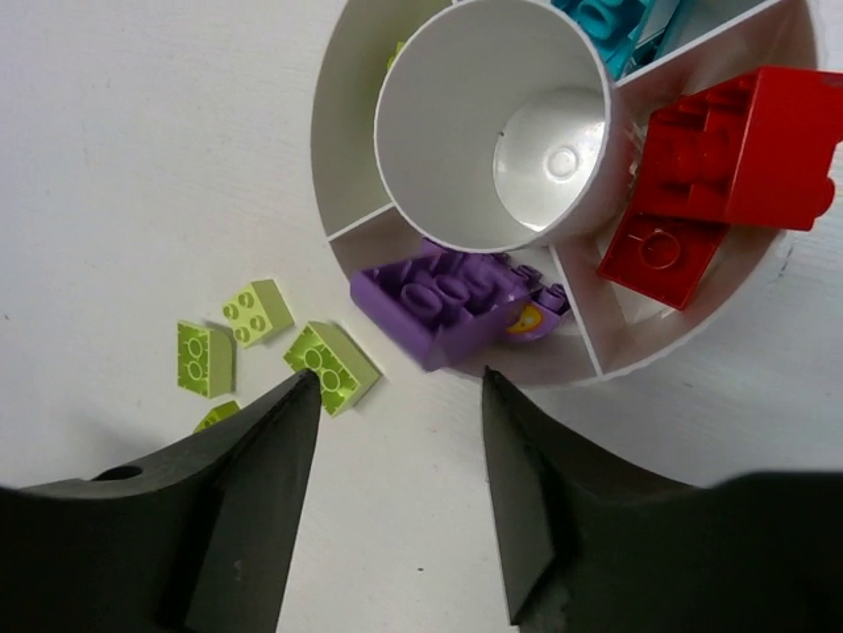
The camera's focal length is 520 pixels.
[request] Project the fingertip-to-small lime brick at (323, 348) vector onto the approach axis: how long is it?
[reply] Still 0.091 meters.
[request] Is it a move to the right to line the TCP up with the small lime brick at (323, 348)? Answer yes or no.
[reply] No.
